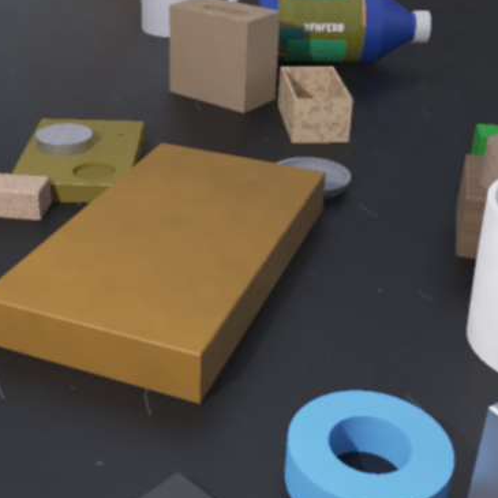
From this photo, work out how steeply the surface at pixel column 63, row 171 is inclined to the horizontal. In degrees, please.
0
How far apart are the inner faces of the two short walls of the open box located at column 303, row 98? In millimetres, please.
75
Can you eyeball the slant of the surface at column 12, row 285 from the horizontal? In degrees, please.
0
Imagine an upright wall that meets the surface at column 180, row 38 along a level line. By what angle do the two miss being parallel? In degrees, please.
0
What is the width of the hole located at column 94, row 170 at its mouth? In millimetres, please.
28
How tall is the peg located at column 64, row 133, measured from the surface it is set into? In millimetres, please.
9
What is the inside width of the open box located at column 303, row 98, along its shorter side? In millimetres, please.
39
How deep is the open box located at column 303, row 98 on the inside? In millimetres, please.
32
